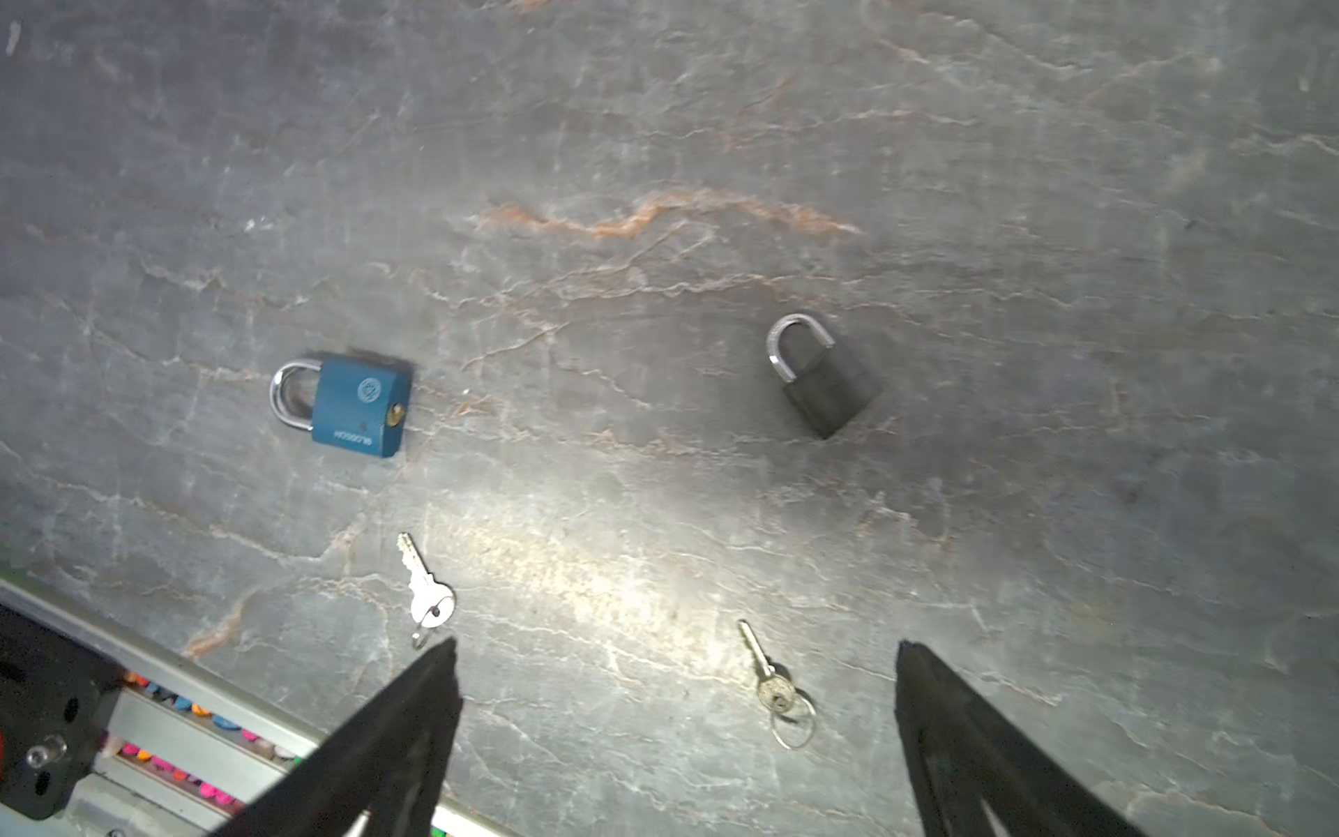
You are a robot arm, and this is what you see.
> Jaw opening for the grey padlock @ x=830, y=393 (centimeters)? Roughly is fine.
3 cm.
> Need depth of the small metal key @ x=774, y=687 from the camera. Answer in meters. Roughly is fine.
0.21 m.
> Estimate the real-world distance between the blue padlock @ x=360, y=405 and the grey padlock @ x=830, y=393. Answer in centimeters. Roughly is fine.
21 cm.
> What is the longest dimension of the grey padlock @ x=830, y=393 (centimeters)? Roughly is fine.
5 cm.
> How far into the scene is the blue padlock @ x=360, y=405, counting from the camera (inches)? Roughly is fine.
8 in.
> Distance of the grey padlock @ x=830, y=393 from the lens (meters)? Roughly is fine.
0.20 m.
